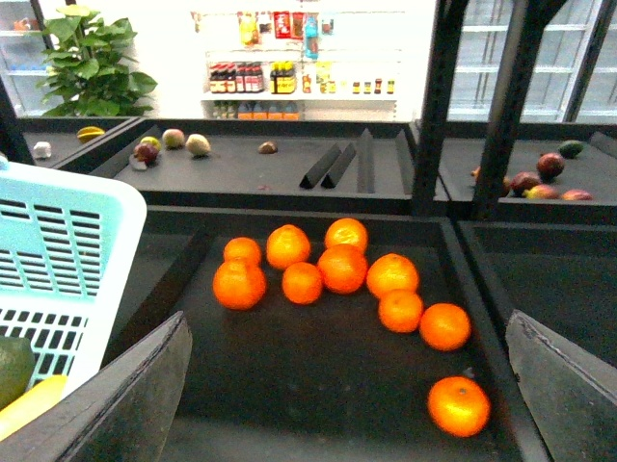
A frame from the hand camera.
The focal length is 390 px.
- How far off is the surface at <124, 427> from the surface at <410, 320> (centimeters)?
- approx. 62.3 cm
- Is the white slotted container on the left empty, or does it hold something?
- The white slotted container holds some items, including a dark green one and a yellow one.
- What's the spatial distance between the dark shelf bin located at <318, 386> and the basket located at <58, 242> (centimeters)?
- approx. 40.8 cm
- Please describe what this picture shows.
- The picture shows round orange fruits scattered in a dark display bin, with a white slotted basket on the left, other produce in bins behind, and shelves of bottles and a leafy plant in the background.
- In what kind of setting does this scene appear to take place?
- The scene appears to be a grocery store or a similar produce display area.
